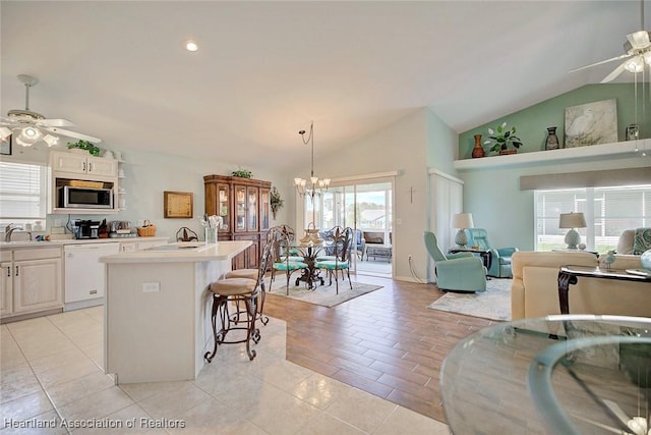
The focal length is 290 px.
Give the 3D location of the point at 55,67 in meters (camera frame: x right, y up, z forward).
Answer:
(-2.85, 1.58, 3.01)

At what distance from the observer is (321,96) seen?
14.7 ft

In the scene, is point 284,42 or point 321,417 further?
point 284,42

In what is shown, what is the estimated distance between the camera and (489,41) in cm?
384

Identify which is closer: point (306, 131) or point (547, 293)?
point (547, 293)

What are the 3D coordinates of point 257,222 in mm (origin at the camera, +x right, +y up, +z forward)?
(-1555, -117, 6566)

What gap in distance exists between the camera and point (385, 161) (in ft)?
20.2

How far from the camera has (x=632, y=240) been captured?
14.9 ft

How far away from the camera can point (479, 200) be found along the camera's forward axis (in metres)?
7.09

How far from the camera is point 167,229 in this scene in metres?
5.40

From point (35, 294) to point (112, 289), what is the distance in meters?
2.58

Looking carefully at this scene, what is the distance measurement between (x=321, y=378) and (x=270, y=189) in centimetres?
528

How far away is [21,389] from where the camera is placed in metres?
2.12

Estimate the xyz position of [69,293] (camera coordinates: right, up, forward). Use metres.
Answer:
(-3.53, -1.05, 3.94)

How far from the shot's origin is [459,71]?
4.49m

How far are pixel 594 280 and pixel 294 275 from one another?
4.89 m

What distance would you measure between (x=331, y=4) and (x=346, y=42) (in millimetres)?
599

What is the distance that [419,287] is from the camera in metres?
5.26

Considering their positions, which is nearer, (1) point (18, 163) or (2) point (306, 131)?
(1) point (18, 163)

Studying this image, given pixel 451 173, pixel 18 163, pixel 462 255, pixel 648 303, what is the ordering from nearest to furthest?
1. pixel 648 303
2. pixel 18 163
3. pixel 462 255
4. pixel 451 173

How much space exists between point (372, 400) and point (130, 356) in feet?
6.11

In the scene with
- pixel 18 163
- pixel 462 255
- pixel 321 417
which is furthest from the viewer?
pixel 462 255

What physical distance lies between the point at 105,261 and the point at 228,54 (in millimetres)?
2478
